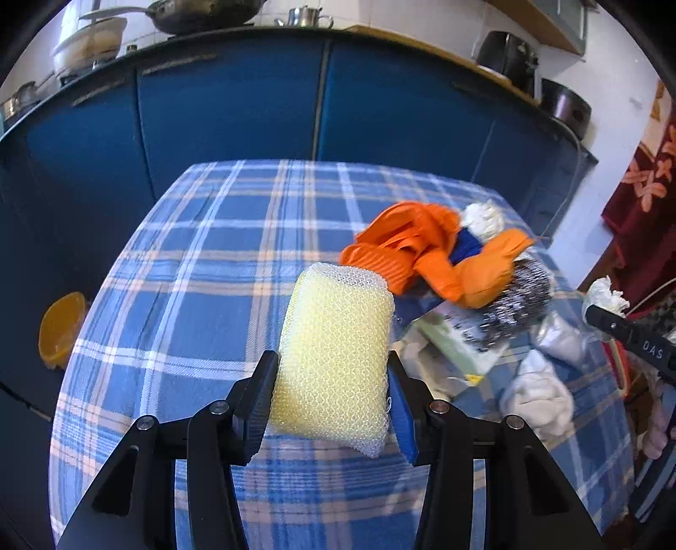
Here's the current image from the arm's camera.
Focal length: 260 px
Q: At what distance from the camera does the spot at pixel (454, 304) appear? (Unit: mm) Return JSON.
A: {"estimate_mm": 163}
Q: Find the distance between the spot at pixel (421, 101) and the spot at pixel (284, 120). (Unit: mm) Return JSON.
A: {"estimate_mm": 306}
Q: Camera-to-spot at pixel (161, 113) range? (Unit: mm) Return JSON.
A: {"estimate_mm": 341}
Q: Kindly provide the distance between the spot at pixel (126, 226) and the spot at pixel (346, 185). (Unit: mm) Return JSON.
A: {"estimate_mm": 555}
